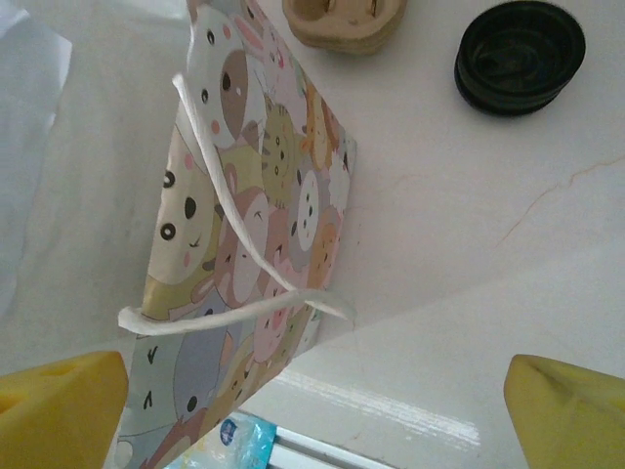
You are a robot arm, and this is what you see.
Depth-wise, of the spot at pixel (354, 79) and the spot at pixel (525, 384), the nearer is the spot at pixel (525, 384).
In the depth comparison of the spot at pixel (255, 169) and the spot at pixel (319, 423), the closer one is the spot at pixel (255, 169).
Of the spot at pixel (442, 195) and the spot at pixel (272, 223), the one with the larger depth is the spot at pixel (442, 195).
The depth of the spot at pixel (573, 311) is 31 cm.
